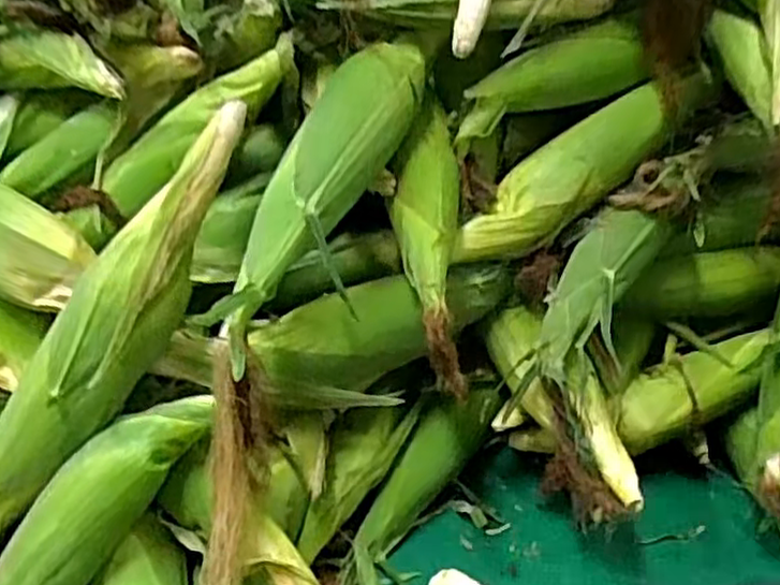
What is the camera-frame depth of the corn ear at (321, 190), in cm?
54.9
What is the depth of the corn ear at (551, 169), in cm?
64.7
